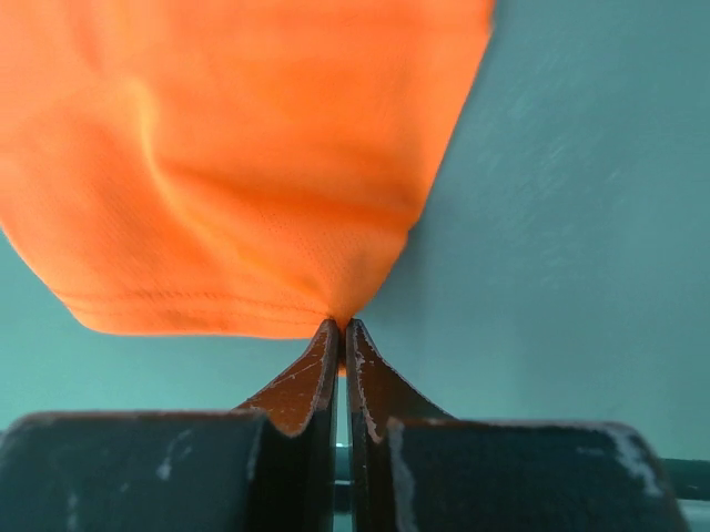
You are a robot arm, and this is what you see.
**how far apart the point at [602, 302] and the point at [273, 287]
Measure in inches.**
4.5 in

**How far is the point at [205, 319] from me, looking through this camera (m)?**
Looks like 0.163 m.

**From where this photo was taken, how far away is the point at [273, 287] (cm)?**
15.3 cm.

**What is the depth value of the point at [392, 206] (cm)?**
About 14.6 cm from the camera.

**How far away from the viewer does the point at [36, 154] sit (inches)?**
That's 6.0 in.

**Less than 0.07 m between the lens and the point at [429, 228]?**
No.

